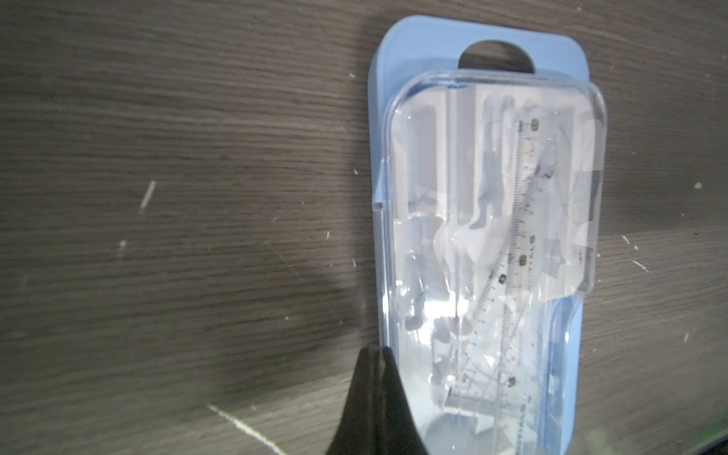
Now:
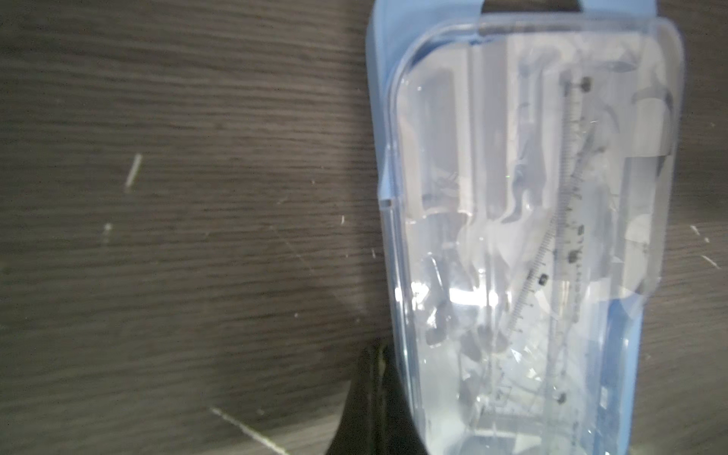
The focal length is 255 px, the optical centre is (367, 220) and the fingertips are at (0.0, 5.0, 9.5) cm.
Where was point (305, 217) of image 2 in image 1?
[295, 232]
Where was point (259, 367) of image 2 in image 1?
[252, 366]
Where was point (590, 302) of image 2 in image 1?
[539, 300]
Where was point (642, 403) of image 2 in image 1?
[592, 391]
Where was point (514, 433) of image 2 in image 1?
[473, 412]
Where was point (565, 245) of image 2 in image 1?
[517, 250]
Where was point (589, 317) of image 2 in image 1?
[538, 313]
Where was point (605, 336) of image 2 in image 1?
[551, 329]
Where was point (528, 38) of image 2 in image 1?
[491, 87]
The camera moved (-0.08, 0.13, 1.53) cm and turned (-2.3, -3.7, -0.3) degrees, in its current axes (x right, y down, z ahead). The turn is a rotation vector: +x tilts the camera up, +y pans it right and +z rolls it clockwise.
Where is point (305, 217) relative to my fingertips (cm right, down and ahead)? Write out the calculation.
Same point in image 1: (295, 232)
Lens distortion: small
Without the rotation = (295, 232) rotated by (2.3, 3.7, 0.3) degrees = (313, 221)
Disparity in x = 313 - 305 = 8 px, too small to triangulate
Depth by eye ≈ 8.1 cm
Right of the camera = (x - centre x) × depth / focal length = (305 - 367) × 8.1 / 255 = -2.0 cm
Down from the camera = (y - centre y) × depth / focal length = (217 - 220) × 8.1 / 255 = -0.1 cm
Offset = (right, down, depth) - fingertips = (-2.0, -0.1, 8.1) - (0.0, 5.0, 9.5) = (-2.0, -5.1, -1.4) cm
Between the fingers? no
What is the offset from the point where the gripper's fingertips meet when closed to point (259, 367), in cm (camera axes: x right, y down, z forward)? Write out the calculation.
Same point in image 1: (252, 366)
Lens distortion: small
Without the rotation = (252, 366) rotated by (2.3, 3.7, 0.3) degrees = (273, 349)
Disparity in y = 349 - 367 = -18 px
Pixels from centre = 349 - 220 = 129 px
Depth = (focal length × move down - pixels from centre × move ahead) / disparity = (255 × 0.13 - 129 × 1.53) / (-18) = (33.15 - 197.37) / (-18) = -164.22 / (-18) = 9.1 cm
Right of the camera ≈ -3.9 cm
Down from the camera ≈ 4.9 cm
Offset = (right, down, depth) - fingertips = (-3.9, 4.9, 9.1) - (0.0, 5.0, 9.5) = (-3.9, -0.1, -0.4) cm
Between the fingers? maybe
